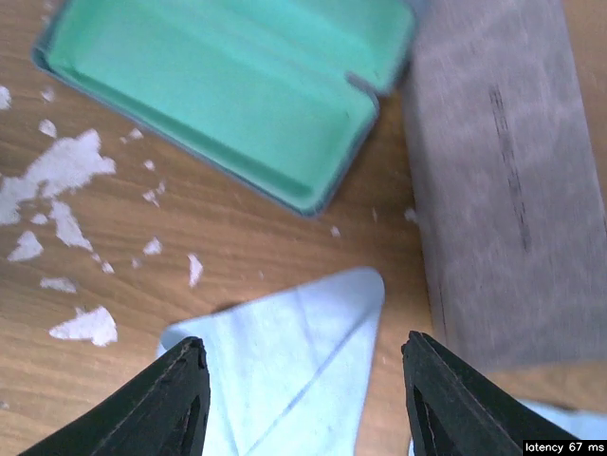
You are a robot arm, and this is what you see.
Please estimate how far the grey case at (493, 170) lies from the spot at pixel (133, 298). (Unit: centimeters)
17.4
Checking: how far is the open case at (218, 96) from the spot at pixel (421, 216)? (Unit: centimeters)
11.5
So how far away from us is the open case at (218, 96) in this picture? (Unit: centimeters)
18.6
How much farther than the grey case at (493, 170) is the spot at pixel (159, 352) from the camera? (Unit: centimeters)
3.4
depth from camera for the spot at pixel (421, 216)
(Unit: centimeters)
17.1
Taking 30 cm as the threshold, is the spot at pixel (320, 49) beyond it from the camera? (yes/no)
no
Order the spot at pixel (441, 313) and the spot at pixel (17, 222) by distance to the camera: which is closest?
spot at pixel (441, 313)
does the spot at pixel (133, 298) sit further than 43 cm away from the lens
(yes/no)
no
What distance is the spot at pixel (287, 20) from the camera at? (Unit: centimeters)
17.0
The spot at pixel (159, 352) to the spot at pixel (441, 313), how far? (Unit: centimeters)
13.3
